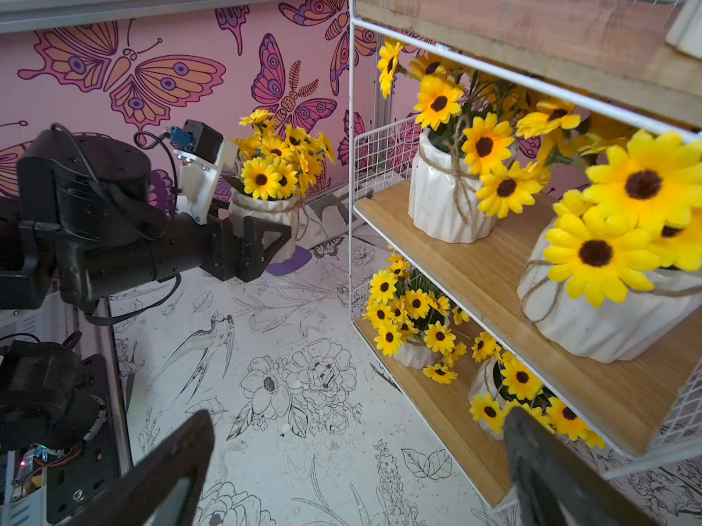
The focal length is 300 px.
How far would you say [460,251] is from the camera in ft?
0.920

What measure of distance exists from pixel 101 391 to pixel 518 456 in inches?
22.63

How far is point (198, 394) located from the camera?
45.4 cm

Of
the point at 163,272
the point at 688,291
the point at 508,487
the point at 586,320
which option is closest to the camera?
the point at 688,291

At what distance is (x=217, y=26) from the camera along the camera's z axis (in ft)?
1.677

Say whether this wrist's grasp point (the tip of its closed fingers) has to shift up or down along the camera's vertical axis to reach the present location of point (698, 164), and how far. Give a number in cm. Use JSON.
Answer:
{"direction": "up", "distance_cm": 8.2}

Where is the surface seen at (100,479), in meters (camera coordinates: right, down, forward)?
(-0.313, 0.253, 0.382)

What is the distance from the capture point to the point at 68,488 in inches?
14.85

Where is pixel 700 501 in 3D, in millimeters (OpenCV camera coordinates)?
(426, 270, 353)

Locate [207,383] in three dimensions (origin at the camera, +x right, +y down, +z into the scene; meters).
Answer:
(-0.221, 0.173, 0.466)

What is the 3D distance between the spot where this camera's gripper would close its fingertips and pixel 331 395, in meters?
0.378

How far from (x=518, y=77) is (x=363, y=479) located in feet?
1.381

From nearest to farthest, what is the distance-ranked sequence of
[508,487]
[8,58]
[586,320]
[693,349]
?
[586,320] < [693,349] < [508,487] < [8,58]

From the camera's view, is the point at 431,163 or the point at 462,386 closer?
the point at 431,163

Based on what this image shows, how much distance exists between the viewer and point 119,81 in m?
0.482

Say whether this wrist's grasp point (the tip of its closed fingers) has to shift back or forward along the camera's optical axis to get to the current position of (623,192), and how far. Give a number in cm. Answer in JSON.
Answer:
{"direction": "forward", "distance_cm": 2.3}

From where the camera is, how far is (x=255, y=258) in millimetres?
333

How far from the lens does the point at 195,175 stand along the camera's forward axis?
0.989 feet

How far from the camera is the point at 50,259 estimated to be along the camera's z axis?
9.17 inches

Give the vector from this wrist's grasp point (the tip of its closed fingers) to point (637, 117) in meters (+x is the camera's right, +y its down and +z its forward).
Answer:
(0.107, -0.101, 0.014)

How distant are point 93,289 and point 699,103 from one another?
14.44 inches

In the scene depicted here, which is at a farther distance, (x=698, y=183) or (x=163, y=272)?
(x=163, y=272)

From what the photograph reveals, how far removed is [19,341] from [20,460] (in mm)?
163

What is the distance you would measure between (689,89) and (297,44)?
0.656 m

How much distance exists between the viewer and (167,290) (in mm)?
582

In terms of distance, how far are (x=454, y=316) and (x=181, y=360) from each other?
435 mm

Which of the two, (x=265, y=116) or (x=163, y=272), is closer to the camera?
(x=163, y=272)
